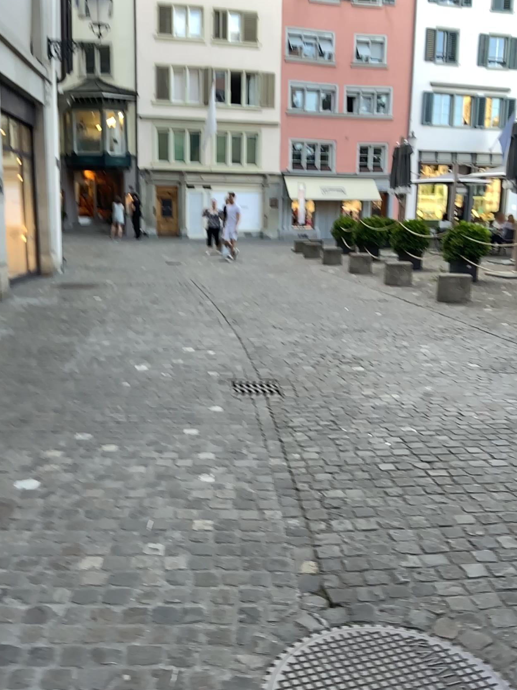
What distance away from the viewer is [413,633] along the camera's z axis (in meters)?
2.12

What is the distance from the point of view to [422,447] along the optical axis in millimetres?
3772

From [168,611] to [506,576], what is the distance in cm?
122

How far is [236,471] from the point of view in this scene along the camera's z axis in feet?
11.2

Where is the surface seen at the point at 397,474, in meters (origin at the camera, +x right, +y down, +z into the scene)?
(0.71, 0.67, 3.38)

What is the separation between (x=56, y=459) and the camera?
3461 millimetres

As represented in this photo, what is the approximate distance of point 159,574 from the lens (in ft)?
7.90

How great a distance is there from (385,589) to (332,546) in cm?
35

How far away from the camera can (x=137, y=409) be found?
4359 mm

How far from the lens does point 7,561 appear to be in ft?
8.04

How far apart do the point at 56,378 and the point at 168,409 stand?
3.41 feet

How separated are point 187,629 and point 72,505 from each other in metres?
1.04

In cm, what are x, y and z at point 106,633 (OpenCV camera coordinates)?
(-47, 90, 206)

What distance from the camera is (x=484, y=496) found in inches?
122

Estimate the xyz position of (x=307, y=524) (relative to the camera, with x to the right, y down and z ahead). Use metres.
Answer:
(0.21, 0.78, 2.85)

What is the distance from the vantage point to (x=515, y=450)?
3.70m

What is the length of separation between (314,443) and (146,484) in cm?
108
